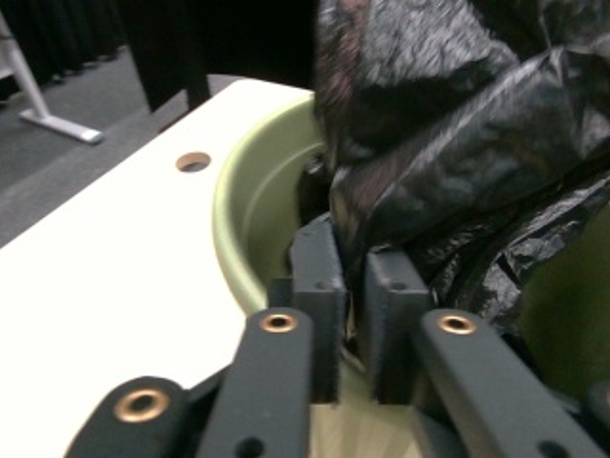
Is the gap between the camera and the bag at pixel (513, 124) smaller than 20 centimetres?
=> yes
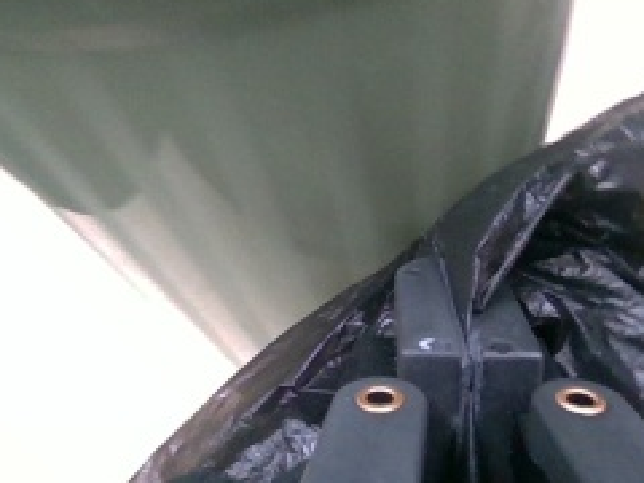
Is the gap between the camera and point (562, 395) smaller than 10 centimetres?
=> yes
